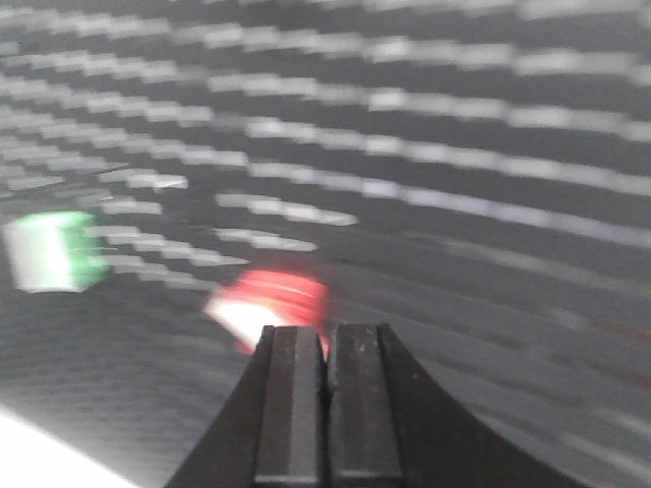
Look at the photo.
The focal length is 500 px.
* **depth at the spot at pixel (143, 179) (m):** 0.24
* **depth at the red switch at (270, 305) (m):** 0.22
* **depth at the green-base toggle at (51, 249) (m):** 0.25
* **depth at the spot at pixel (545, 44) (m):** 0.15
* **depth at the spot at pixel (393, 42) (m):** 0.17
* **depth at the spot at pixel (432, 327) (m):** 0.19
